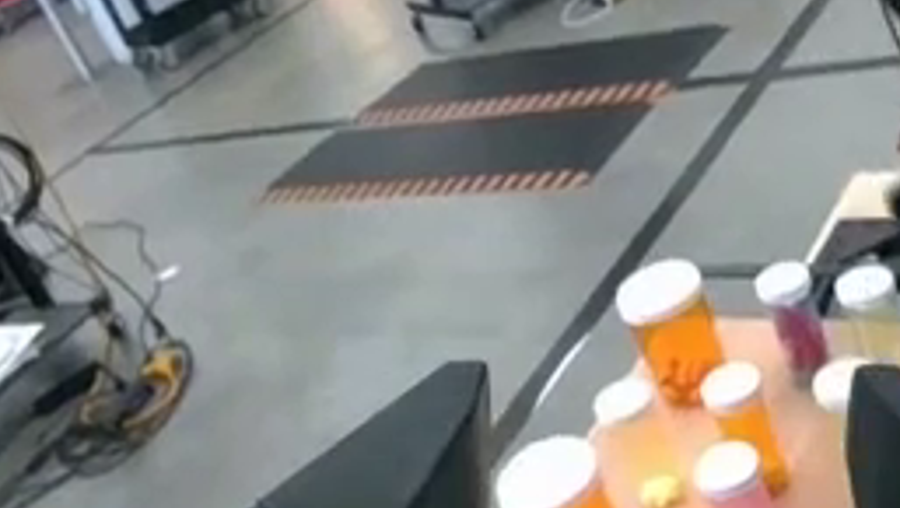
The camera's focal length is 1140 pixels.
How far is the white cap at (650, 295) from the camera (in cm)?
58.4
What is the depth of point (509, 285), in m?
2.837
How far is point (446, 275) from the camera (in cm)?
302.0
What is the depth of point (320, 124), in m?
4.443
